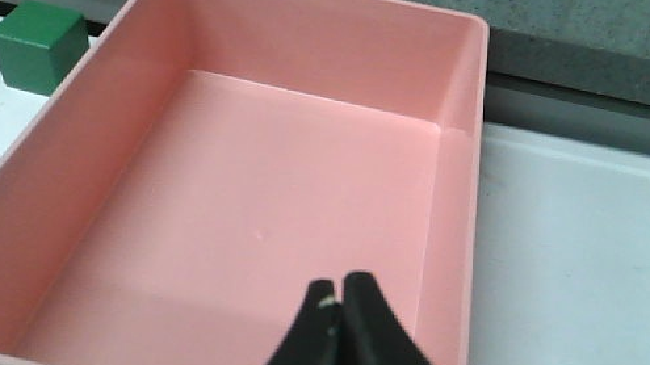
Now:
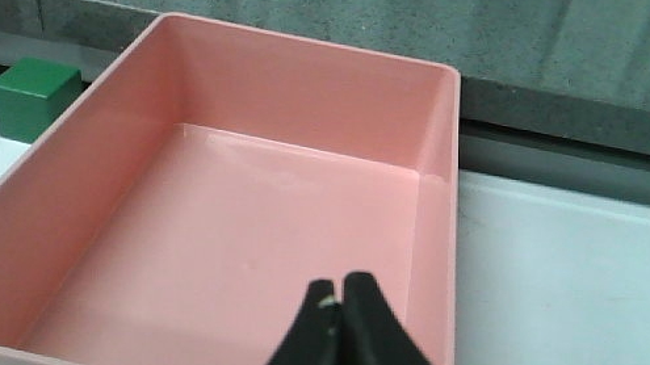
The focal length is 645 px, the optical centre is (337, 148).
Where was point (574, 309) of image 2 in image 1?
[595, 280]
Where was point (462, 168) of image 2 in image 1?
[487, 121]
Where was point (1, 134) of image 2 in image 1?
[6, 83]
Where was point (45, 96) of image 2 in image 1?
[47, 46]
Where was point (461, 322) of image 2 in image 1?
[477, 294]
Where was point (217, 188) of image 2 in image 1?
[229, 145]
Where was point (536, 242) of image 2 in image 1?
[560, 204]
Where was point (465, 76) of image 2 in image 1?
[494, 27]
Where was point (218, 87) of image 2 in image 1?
[229, 34]
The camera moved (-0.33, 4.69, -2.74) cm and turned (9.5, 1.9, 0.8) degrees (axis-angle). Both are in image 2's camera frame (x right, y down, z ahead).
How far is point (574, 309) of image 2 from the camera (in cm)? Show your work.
In image 1: (595, 280)
Lens distortion: small
With the camera's turn undone = (595, 280) rotated by (-9.5, -1.9, -0.8) degrees = (585, 390)
Disparity in y = 390 - 309 = 81 px
Pixels from centre = 390 - 148 = 242 px
Depth = (focal length * move down - pixels from centre * move ahead) / disparity = (645 * 4.69 - 242 * (-2.74)) / 81 = (3025.05 - (-663.08)) / 81 = 3688.13 / 81 = 45.5 cm
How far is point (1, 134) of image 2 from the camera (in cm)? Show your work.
In image 1: (6, 83)
Lens distortion: small
With the camera's turn undone = (6, 83) rotated by (-9.5, -1.9, -0.8) degrees = (-21, 195)
Disparity in y = 195 - 134 = 61 px
Pixels from centre = 195 - 148 = 47 px
Depth = (focal length * move down - pixels from centre * move ahead) / disparity = (645 * 4.69 - 47 * (-2.74)) / 61 = (3025.05 - (-128.78)) / 61 = 3153.83 / 61 = 51.7 cm
